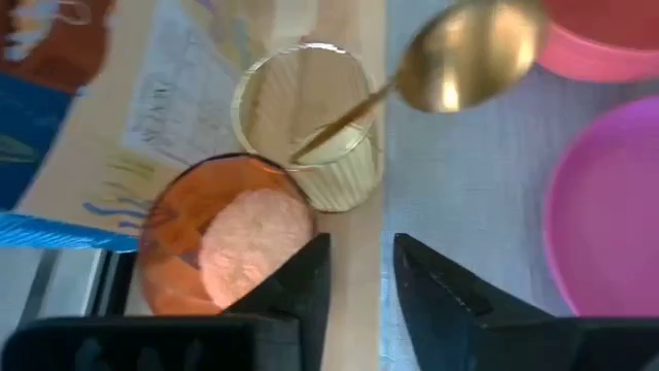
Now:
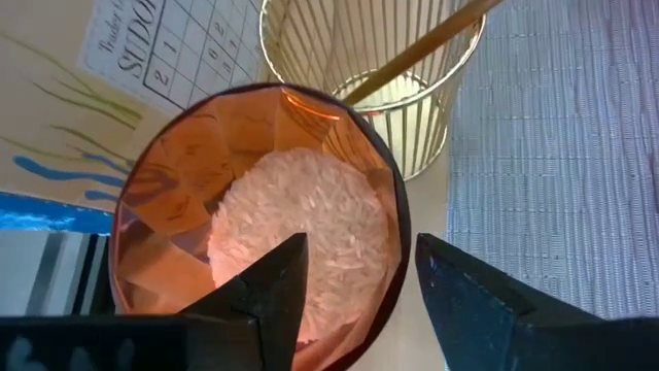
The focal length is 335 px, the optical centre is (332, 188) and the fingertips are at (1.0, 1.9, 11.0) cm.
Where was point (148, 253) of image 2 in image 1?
[161, 261]
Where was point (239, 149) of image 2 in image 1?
[221, 191]
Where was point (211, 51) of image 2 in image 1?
[203, 118]
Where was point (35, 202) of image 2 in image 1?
[91, 230]
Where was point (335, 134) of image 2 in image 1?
[285, 181]
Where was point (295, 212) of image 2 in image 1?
[259, 233]
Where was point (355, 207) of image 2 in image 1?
[299, 229]
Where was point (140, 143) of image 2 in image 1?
[154, 189]
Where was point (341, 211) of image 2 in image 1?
[290, 232]
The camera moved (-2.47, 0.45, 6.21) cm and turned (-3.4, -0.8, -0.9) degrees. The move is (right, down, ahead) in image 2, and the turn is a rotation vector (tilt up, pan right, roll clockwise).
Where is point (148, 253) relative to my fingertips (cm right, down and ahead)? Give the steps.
Match in image 1: (161, 261)
Lens distortion: small, but the parallax is too slight for a reliable depth
Depth by eye ≈ 11.3 cm
Right of the camera = (x - centre x) · depth / focal length = (148 - 332) · 11.3 / 335 = -6.2 cm
Down from the camera = (y - centre y) · depth / focal length = (253 - 188) · 11.3 / 335 = 2.2 cm
Offset = (right, down, depth) - fingertips = (-6.2, 2.2, 11.3) - (1.0, 1.9, 11.0) = (-7.2, 0.3, 0.3) cm
Between the fingers? no
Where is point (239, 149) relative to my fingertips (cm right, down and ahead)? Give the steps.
Match in image 1: (221, 191)
Lens distortion: small
With the camera's turn undone = (221, 191) rotated by (3.4, 0.8, 0.9) degrees = (226, 169)
Shift in y = 169 - 149 = 20 px
Pixels from centre = 169 - 188 = -19 px
Depth = (focal length · move down - pixels from centre · move ahead) / shift = (335 · 0.45 - (-19) · 6.21) / 20 = (150.75 - (-117.99)) / 20 = 268.74 / 20 = 13.4 cm
Right of the camera = (x - centre x) · depth / focal length = (239 - 332) · 13.4 / 335 = -3.7 cm
Down from the camera = (y - centre y) · depth / focal length = (149 - 188) · 13.4 / 335 = -1.6 cm
Offset = (right, down, depth) - fingertips = (-3.7, -1.6, 13.4) - (1.0, 1.9, 11.0) = (-4.7, -3.5, 2.4) cm
Between the fingers? no
